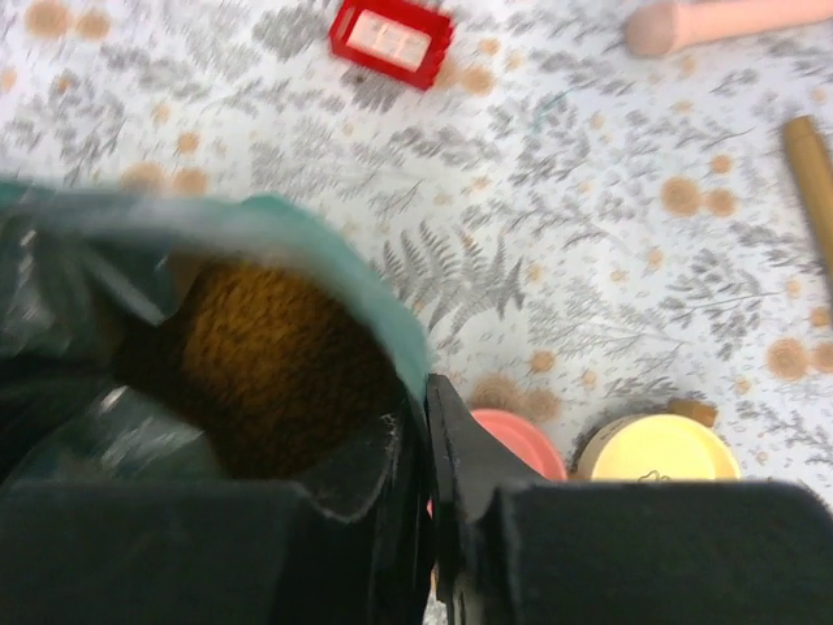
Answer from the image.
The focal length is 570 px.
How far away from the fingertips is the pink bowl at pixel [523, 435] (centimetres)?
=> 31.6
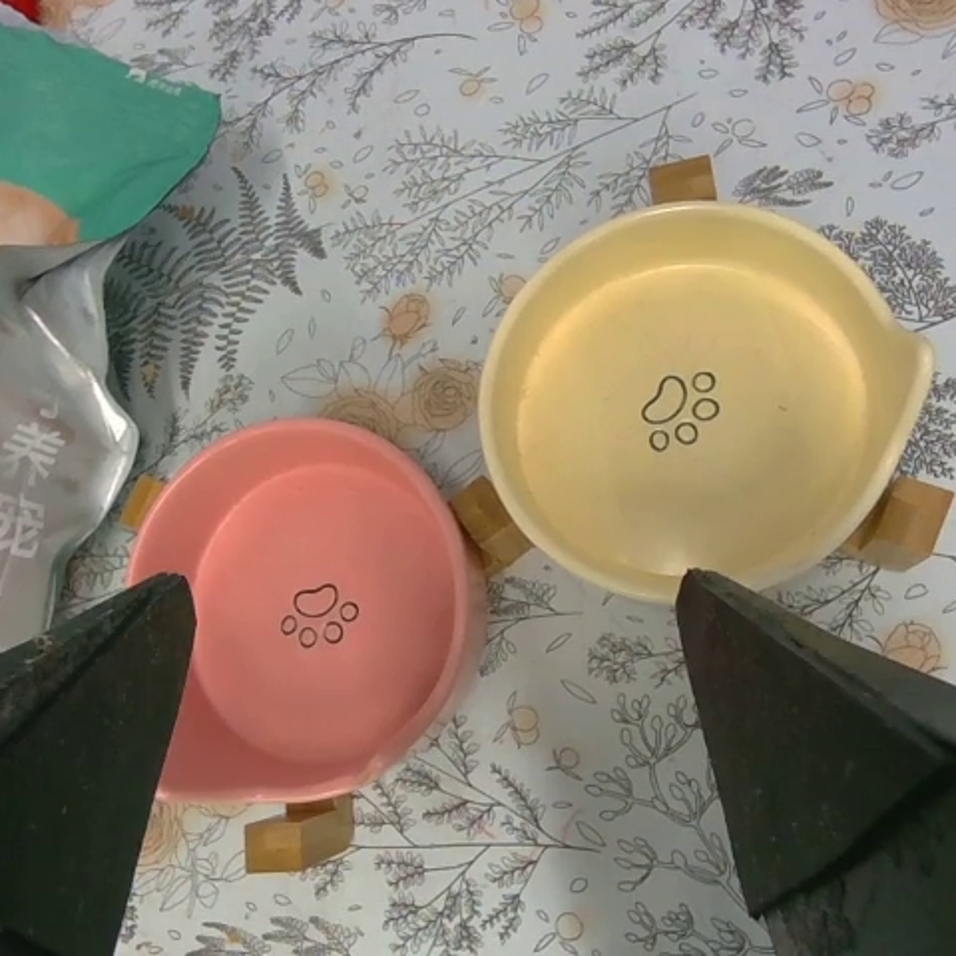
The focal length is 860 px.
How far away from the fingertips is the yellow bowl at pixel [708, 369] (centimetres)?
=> 17.6
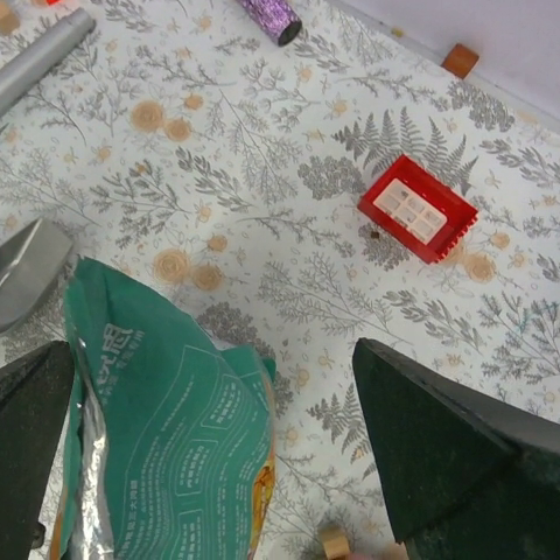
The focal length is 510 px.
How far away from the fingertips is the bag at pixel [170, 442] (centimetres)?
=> 11.7
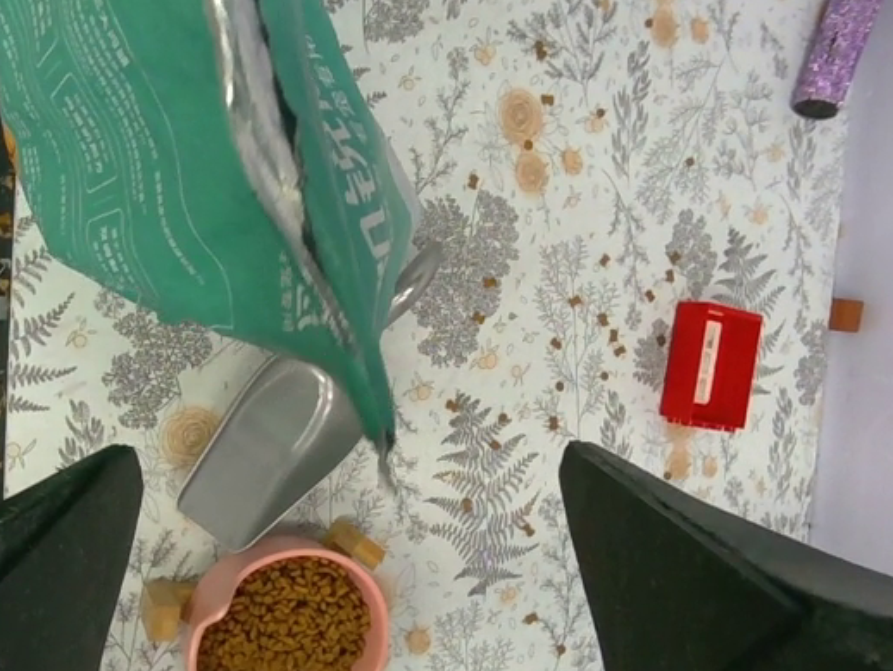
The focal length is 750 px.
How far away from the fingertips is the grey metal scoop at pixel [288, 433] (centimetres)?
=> 33.6
